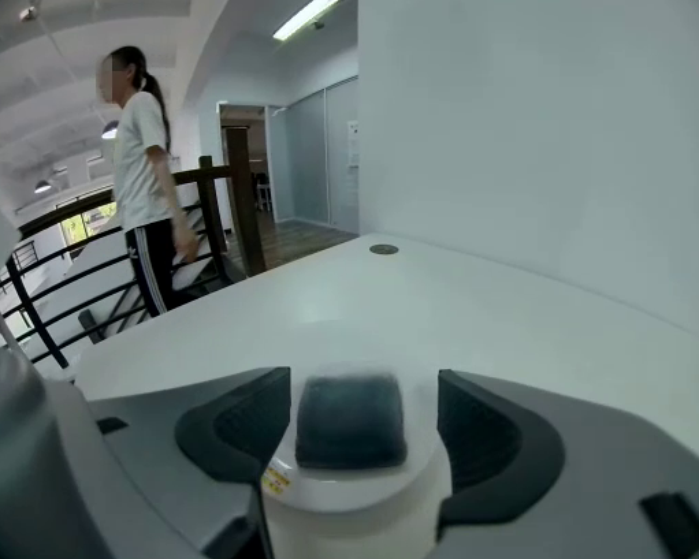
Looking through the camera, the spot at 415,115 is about 36.2 cm away.
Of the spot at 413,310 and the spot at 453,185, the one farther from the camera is the spot at 453,185.
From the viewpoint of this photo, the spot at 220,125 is 293.4 cm away.
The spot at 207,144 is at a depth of 291.7 cm.
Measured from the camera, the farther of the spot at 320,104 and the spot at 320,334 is the spot at 320,104.
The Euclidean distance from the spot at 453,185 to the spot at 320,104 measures 380.4 cm.
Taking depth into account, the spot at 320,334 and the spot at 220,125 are 464.5 cm apart.
